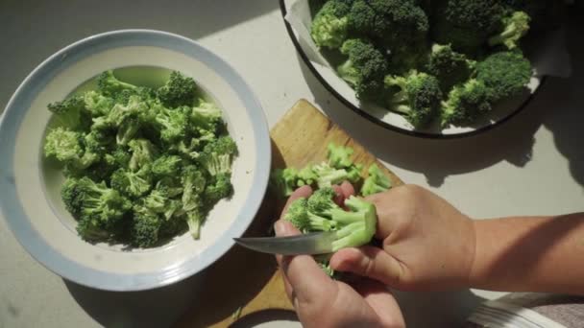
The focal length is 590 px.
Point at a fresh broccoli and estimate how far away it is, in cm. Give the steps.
Location: (334, 218)
Edges: (289, 207), (375, 227)
Span in the image = √((375 - 289)² + (227 - 207)²) = 88 px
Actual span ≈ 7.4 cm
Depth = focal length · actual span / span in the image = 590 · 7.4 / 88 = 49.6 cm
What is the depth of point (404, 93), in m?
0.56
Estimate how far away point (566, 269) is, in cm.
47.1
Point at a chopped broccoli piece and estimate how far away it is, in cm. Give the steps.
Location: (415, 97)
Edges: (393, 76), (433, 116)
Span in the image = √((433 - 393)² + (116 - 76)²) = 57 px
Actual span ≈ 5.3 cm
Depth = focal length · actual span / span in the image = 590 · 5.3 / 57 = 54.9 cm
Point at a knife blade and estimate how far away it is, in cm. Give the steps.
Location: (291, 244)
Edges: (238, 244), (335, 239)
Span in the image = √((335 - 238)² + (244 - 239)²) = 97 px
Actual span ≈ 7.7 cm
Depth = focal length · actual span / span in the image = 590 · 7.7 / 97 = 46.8 cm
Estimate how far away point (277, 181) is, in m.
0.54
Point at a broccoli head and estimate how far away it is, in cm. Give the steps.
Location: (363, 68)
Edges: (352, 38), (375, 101)
Span in the image = √((375 - 352)² + (101 - 38)²) = 67 px
Actual span ≈ 6.1 cm
Depth = focal length · actual span / span in the image = 590 · 6.1 / 67 = 53.7 cm
